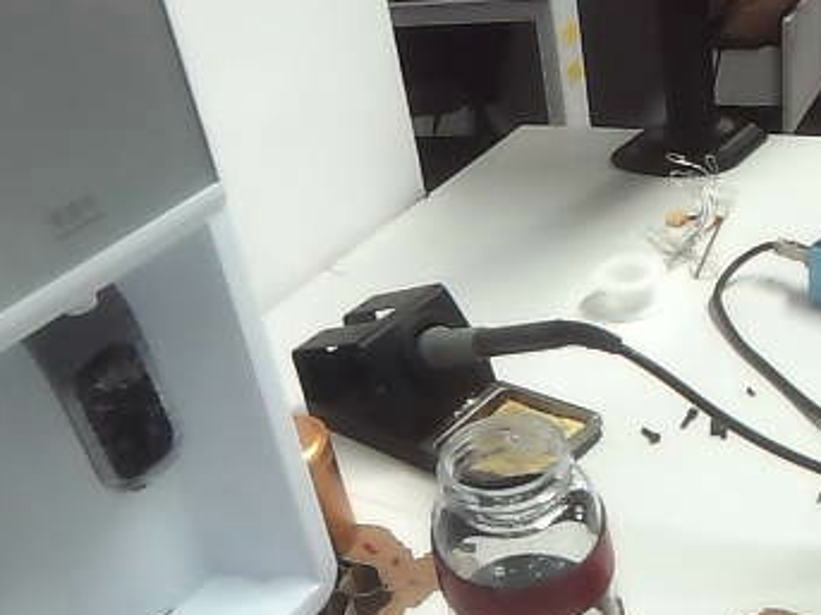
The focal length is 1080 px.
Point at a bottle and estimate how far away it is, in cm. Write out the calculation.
Position in the image: (520, 522)
Opposite edges: (448, 602), (610, 569)
Span in the image = √((610 − 448)² + (602 − 569)²) = 165 px
Physical span ≈ 5.7 cm
Depth = focal length × physical span ÷ span in the image = 1080 × 5.7 ÷ 165 = 37.3 cm
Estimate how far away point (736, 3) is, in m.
1.85
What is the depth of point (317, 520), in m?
0.49
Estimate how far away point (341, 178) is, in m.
0.79
